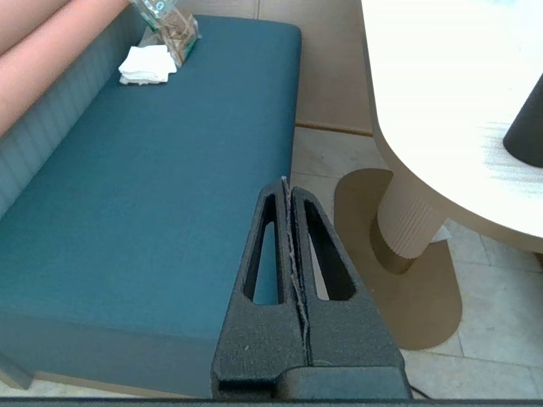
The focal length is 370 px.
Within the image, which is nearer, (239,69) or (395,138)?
(395,138)

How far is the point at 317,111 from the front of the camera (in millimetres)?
1672

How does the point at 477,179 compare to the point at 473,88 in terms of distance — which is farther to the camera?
the point at 473,88

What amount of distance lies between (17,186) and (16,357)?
0.34 meters

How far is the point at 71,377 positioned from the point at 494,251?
137.2cm

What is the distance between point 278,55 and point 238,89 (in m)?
0.24

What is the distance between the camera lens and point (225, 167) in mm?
774

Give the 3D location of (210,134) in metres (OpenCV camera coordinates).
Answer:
(-0.141, -0.159, 0.845)

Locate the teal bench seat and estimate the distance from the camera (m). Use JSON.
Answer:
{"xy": [143, 186], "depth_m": 0.713}

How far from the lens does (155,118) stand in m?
0.87

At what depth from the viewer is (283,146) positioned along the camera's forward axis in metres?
0.85

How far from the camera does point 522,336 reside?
113.7cm

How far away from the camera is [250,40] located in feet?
3.94

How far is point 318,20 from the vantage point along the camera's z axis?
138.5 centimetres

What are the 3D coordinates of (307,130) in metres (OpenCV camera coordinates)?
(0.164, -0.333, 1.711)

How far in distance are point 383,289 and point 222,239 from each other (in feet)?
2.26

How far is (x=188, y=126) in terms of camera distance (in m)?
0.86

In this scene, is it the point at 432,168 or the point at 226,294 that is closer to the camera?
the point at 432,168
